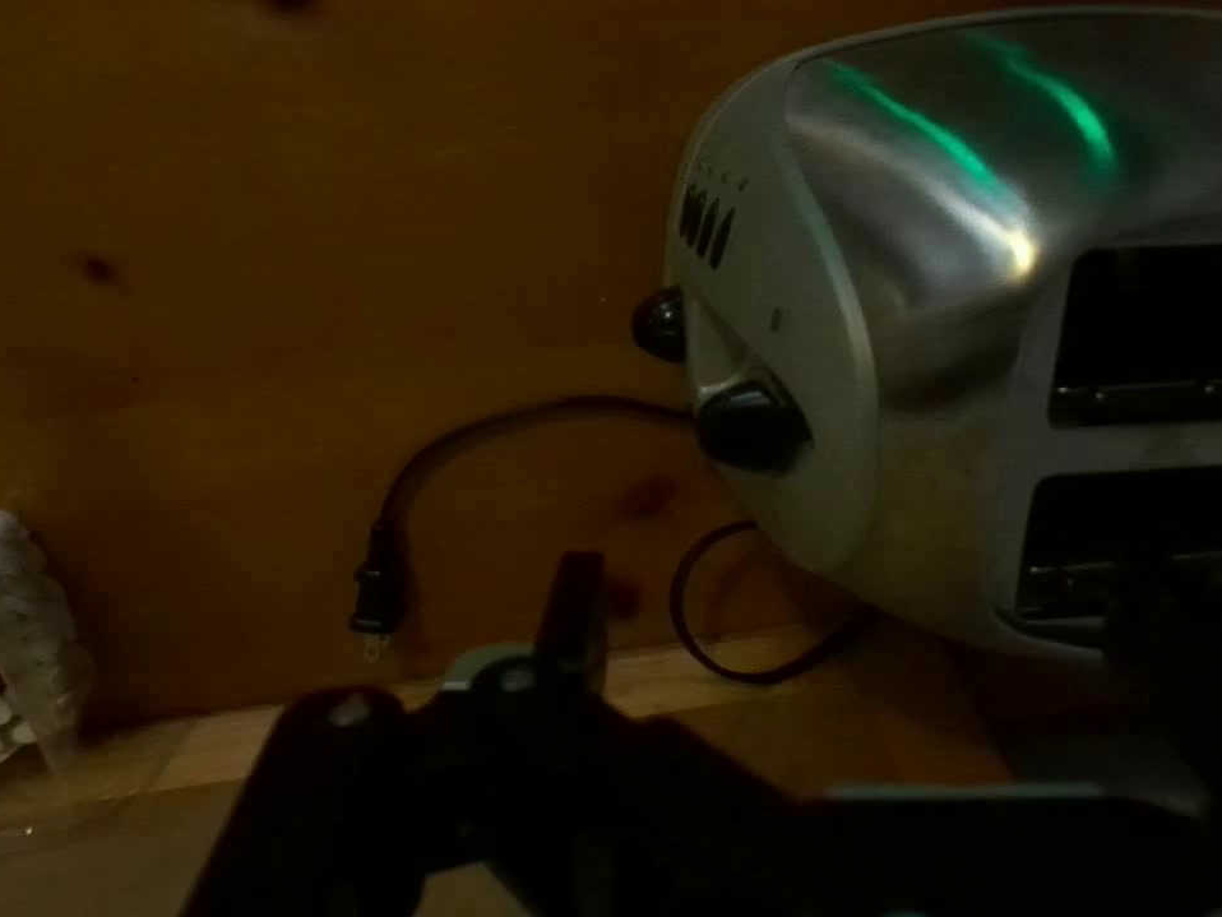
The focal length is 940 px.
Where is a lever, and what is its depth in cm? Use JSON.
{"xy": [754, 424], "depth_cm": 21.3}
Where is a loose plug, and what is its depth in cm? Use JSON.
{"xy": [379, 596], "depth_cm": 38.6}
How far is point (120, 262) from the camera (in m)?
0.33
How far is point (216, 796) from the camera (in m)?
0.38
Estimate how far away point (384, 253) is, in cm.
33.9
